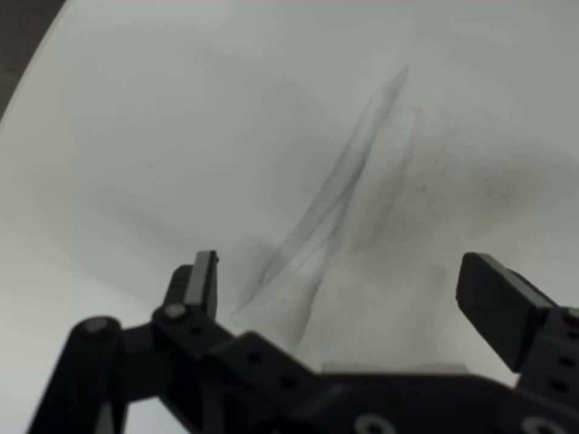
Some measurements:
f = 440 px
Which of these two is further from the camera: point 142,108, point 51,413?
point 142,108
Which of these two is further from the camera: point 450,327, point 14,26?
point 14,26
Which of these two is further from the camera: point 298,212, point 84,360?
point 298,212
Any idea how far point 142,108 is from point 14,26 in centimetres? A rough figure will do. Digits only.
97
How much distance lies between point 298,212 and point 262,187, point to point in centimetres? A rough figure will do. Digits only.
2
How far does point 262,187 lie from the point of view of this shot in centimetres? A rough figure will do. Digits only.
21
